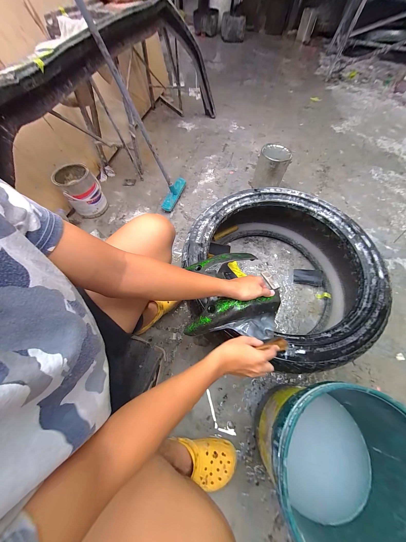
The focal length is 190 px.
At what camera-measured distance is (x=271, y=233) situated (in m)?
0.95

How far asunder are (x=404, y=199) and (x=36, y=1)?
199.6cm

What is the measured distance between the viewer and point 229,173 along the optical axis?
1214 mm

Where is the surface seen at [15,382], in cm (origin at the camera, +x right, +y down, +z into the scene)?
(-15.3, 9.0, 15.3)

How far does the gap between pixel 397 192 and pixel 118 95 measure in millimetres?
1653

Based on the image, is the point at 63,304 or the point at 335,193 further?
the point at 335,193

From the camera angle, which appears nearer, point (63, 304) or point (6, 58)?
point (63, 304)

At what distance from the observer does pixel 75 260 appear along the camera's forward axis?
243 mm

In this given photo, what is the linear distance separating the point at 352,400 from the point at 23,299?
0.70 metres

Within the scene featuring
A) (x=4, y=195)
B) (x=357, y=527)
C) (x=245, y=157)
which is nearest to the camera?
(x=4, y=195)

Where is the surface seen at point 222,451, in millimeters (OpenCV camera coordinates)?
(56, 524, 546)

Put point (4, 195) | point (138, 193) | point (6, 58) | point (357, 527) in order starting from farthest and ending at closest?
1. point (138, 193)
2. point (6, 58)
3. point (357, 527)
4. point (4, 195)

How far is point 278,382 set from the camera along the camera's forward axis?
66.8 centimetres

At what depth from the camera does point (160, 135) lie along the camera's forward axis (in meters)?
1.43

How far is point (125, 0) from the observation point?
2.704 feet

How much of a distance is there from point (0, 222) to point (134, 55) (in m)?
1.73

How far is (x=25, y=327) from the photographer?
6.98 inches

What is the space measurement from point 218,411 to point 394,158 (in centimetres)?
196.9

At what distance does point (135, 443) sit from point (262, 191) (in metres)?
0.81

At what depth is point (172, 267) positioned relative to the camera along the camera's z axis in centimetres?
35.5

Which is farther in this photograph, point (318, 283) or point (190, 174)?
point (190, 174)

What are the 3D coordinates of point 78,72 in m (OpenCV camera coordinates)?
(-0.392, -0.622, 0.589)

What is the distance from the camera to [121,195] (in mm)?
1104
